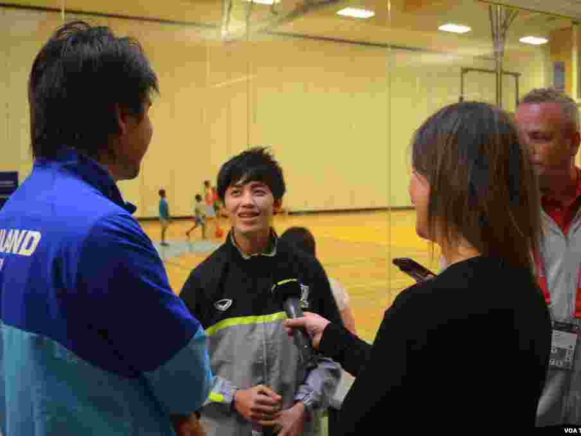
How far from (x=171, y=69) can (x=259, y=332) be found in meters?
4.53

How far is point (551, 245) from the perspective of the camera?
2127 mm

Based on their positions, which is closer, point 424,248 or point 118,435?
point 118,435

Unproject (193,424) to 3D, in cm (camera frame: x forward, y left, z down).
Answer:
(121, 20, 41)

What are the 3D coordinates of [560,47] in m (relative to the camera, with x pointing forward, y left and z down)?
(5.89, -2.62, -1.65)

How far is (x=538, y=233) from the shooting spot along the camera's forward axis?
118cm

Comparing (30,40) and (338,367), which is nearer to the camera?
(338,367)

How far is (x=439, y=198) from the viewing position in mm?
1129

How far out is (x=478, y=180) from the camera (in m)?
1.10

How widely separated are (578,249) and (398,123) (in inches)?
190

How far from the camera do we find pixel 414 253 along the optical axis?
680 centimetres

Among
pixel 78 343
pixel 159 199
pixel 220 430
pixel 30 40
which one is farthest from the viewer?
pixel 159 199

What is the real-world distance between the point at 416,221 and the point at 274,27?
557 centimetres

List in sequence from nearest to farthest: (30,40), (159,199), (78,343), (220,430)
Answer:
(78,343) < (220,430) < (30,40) < (159,199)

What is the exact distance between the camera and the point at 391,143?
678 centimetres

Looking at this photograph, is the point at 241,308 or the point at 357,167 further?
the point at 357,167

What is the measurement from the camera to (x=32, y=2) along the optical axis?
5031 mm

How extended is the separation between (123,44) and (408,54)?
5831 millimetres

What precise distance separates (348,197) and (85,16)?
133 inches

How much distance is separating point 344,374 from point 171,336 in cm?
238

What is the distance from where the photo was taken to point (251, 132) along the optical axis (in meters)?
6.53

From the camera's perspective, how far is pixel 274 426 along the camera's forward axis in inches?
78.9

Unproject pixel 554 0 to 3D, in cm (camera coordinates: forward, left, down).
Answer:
(529, -230, -190)
